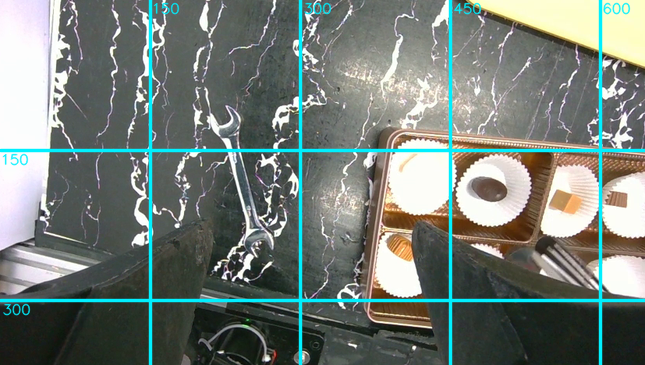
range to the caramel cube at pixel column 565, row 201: 14.0 in
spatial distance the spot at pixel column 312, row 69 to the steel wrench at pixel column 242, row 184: 5.7 in
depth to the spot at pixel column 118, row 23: 13.6 in
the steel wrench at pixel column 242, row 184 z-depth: 14.9 in
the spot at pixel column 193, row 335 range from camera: 16.3 in
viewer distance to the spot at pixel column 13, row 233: 15.4 in
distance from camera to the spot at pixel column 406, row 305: 14.5 in
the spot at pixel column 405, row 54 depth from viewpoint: 13.7 in
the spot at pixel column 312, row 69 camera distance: 13.9 in
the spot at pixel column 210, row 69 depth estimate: 13.9 in
